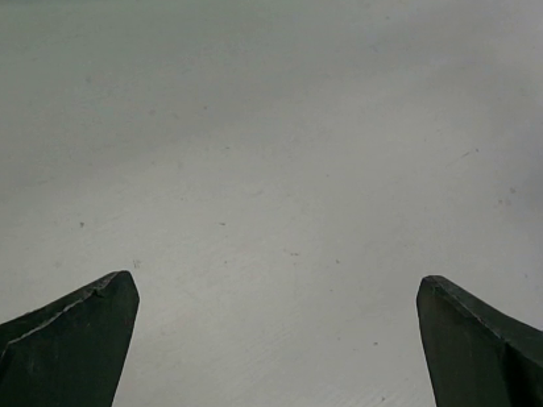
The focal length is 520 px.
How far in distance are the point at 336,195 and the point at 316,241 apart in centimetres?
4.4

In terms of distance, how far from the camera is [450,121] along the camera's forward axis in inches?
18.43

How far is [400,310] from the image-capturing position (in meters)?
0.38

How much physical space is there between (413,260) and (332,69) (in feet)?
0.60

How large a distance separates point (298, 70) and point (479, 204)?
19.3cm

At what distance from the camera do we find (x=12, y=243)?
0.33 m

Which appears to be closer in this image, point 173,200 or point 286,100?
point 173,200

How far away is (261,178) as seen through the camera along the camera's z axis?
0.39 meters

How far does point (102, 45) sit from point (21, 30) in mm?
58

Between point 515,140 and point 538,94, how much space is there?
0.07 metres

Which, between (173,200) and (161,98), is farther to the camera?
(161,98)

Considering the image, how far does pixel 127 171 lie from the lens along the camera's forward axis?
0.37 m

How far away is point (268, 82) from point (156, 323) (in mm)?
217

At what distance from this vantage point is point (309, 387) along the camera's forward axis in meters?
0.34

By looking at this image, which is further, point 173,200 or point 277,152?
point 277,152

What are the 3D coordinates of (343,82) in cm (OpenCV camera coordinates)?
(6.3, -10.6, 45.6)

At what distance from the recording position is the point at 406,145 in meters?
0.44

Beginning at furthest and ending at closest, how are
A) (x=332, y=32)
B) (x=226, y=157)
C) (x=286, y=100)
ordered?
(x=332, y=32), (x=286, y=100), (x=226, y=157)

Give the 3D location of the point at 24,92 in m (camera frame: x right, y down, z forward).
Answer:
(-0.176, -0.079, 0.379)

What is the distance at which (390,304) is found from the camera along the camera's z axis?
0.38 metres

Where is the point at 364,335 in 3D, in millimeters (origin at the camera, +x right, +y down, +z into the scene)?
(66, 94, 363)

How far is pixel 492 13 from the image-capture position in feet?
1.81

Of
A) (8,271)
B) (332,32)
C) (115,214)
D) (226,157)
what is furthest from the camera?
(332,32)
